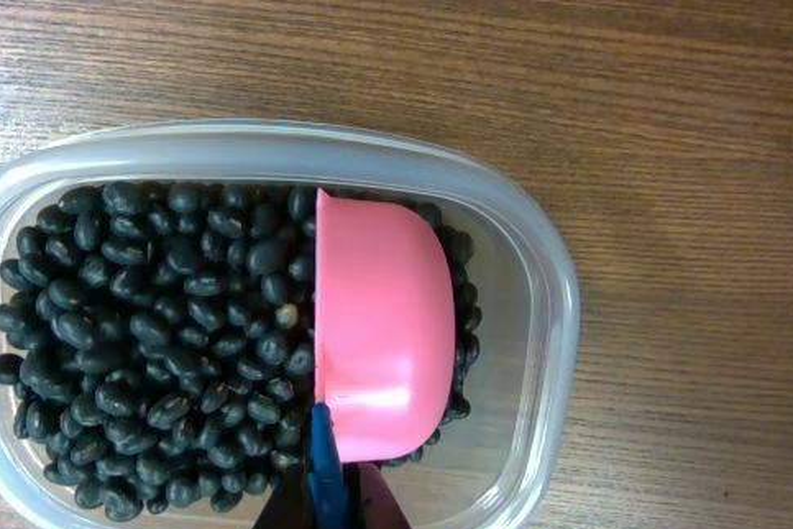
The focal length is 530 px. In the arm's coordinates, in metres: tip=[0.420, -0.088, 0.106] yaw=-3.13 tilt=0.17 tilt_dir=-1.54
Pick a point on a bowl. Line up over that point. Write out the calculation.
Bowl: at (465, 475)
Going straight down, the gripper lands at: (335, 415)
Offset right in the image ≈ 0.054 m
Offset up in the image ≈ -0.073 m
Image right, in the arm's axes = (cos(yaw), sin(yaw)) = (cos(-3.13), sin(-3.13)) = (-1.000, -0.012)
Image up, in the arm's axes = (-sin(yaw), cos(yaw)) = (0.012, -1.000)
Move = offset right * image right + offset up * image up = 0.054 * (-1.000, -0.012) + (-0.073) * (0.012, -1.000) = (-0.055, 0.072) m
New position = tip + move = (0.420, -0.088) + (-0.055, 0.072) = (0.365, -0.016) m
Length of the move = sqrt((-0.055)^2 + 0.072^2) = 0.091 m
Lined up already (within 0.02 m)? 0.091 >= 0.02, so no
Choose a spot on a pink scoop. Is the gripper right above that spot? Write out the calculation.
Pink scoop: at (385, 322)
Going straight down, the gripper lands at: (335, 415)
Offset right in the image ≈ 0.011 m
Offset up in the image ≈ 0.021 m
Image right, in the arm's axes = (cos(yaw), sin(yaw)) = (cos(-3.13), sin(-3.13)) = (-1.000, -0.012)
Image up, in the arm's axes = (-sin(yaw), cos(yaw)) = (0.012, -1.000)
Move = offset right * image right + offset up * image up = 0.011 * (-1.000, -0.012) + 0.021 * (0.012, -1.000) = (-0.011, -0.021) m
New position = tip + move = (0.420, -0.088) + (-0.011, -0.021) = (0.409, -0.109) m
Length of the move = sqrt((-0.011)^2 + (-0.021)^2) = 0.024 m
Lined up (within 0.02 m)? 0.024 >= 0.02, so no
